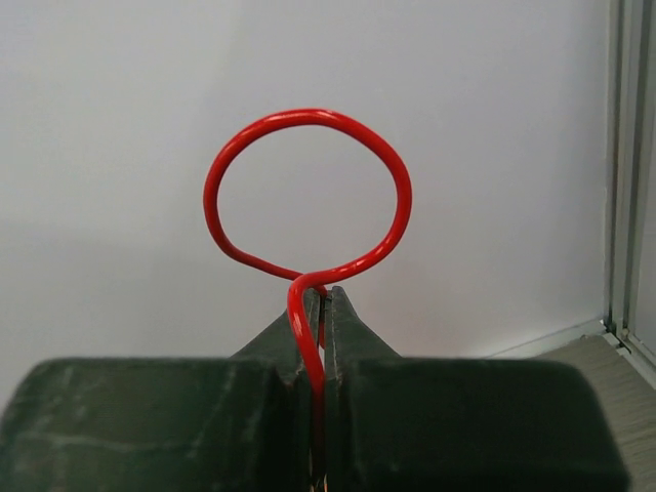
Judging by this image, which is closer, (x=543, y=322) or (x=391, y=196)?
(x=391, y=196)

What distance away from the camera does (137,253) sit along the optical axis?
0.488 m

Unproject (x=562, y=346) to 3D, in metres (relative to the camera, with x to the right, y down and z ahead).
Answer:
(0.366, 0.159, 0.626)

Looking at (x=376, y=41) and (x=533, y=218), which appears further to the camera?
(x=533, y=218)

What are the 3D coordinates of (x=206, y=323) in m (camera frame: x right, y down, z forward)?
(-0.171, 0.108, 0.556)

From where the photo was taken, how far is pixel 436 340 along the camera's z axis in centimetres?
62.9

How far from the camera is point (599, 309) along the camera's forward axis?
24.93 inches

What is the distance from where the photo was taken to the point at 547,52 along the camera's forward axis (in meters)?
0.415

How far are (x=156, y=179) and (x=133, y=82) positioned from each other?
0.102m

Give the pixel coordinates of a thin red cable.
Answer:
[395, 195]

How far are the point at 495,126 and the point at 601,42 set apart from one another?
129 millimetres

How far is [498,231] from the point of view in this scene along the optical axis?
52.9cm

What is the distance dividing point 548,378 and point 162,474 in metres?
0.032

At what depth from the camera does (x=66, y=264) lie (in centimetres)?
48.6

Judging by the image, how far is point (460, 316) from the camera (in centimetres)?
60.6

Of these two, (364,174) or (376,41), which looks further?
(364,174)

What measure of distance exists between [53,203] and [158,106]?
0.171m

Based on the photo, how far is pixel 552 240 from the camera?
54.8cm
